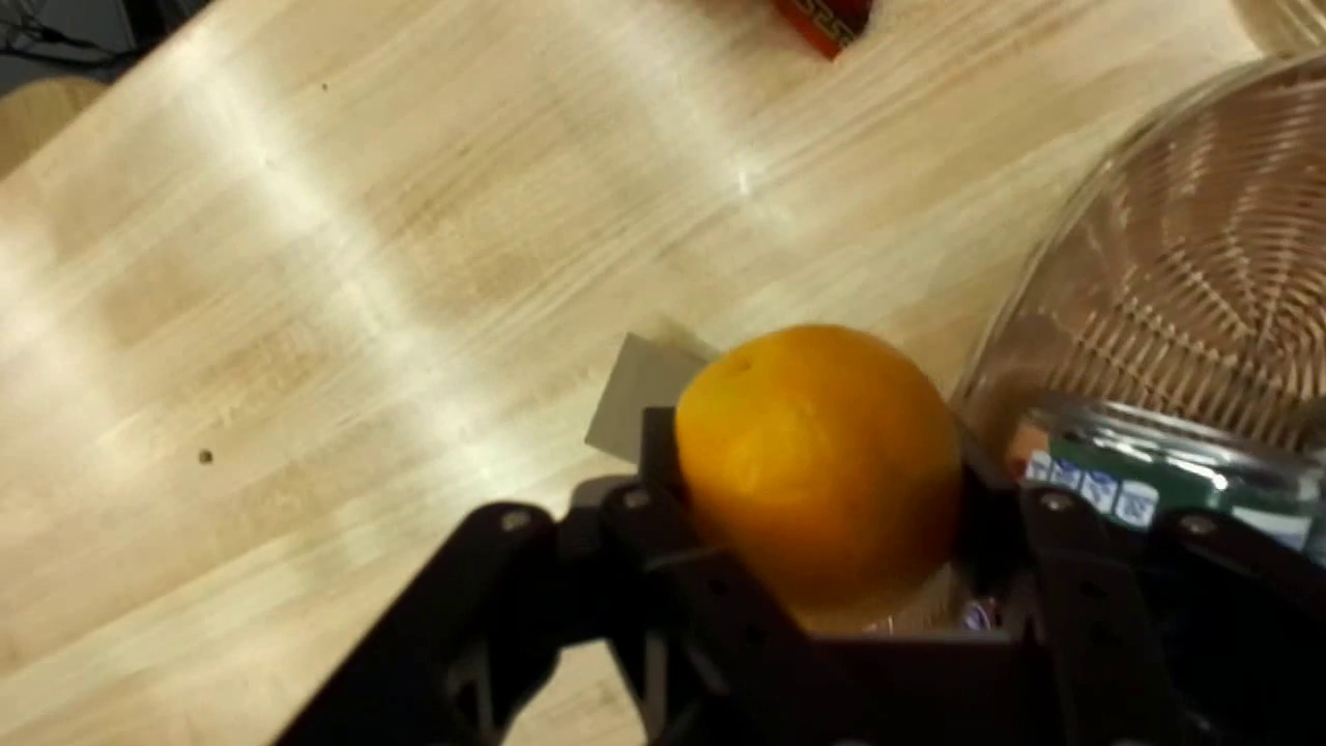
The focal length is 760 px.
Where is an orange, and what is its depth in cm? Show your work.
Location: (819, 456)
Edges: (715, 359), (935, 574)
Size in the image = √((935 - 715)² + (574 - 359)²) = 308 px
True size ≈ 5.4 cm
Depth = focal length × true size / size in the image = 760 × 5.4 / 308 = 13.3 cm
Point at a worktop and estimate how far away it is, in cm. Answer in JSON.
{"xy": [497, 206], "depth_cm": 28.2}
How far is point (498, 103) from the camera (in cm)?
27.7
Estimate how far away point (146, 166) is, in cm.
32.3
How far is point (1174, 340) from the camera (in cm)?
22.3
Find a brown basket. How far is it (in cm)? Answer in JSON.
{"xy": [1160, 259], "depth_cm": 22.2}
